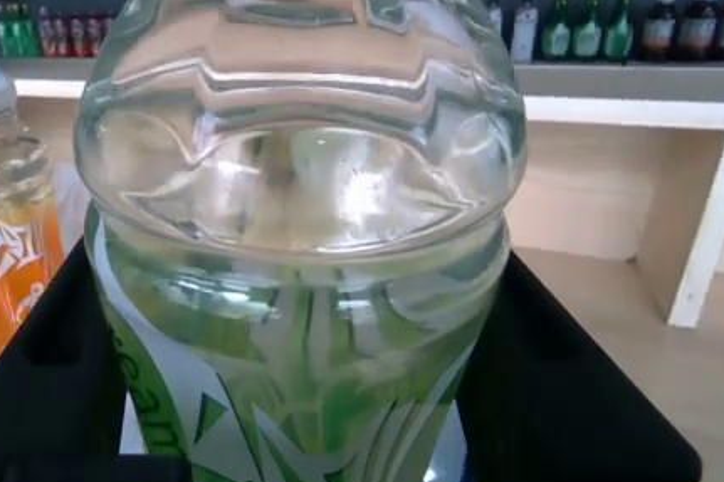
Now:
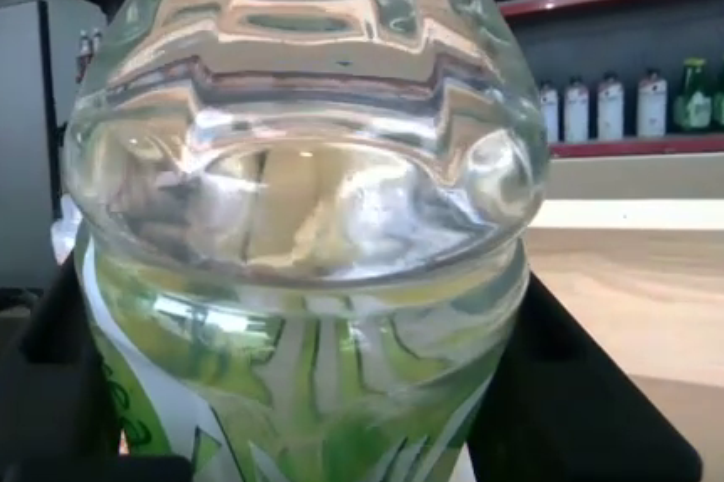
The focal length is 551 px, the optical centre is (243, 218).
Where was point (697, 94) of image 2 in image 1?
[560, 25]
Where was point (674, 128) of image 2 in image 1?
[539, 55]
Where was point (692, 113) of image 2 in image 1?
[554, 42]
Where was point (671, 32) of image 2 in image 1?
out of view
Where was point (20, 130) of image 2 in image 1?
out of view
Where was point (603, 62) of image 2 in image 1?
out of view
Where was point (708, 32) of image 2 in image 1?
out of view
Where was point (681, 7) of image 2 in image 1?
out of view
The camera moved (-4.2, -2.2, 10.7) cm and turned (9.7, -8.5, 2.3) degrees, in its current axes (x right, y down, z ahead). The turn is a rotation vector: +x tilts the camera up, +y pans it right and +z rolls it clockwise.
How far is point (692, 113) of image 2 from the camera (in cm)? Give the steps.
Match in image 1: (554, 42)
Lens distortion: small
With the camera's turn undone = (554, 42) rotated by (-9.7, 8.5, -2.3) degrees = (649, 114)
Parallax in x = 649 - 692 = -43 px
Pixels from centre = 649 - 243 = 406 px
Depth = (focal length * move right - pixels from centre * move ahead) / parallax = (551 * (-4.2) - 406 * 10.7) / (-43) = (-2314.2 - 4344.2) / (-43) = -6658.4 / (-43) = 154.8 cm
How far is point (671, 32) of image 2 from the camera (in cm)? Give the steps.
Match in image 1: out of view, so can't triangulate
Depth by eye ≈ 162.3 cm
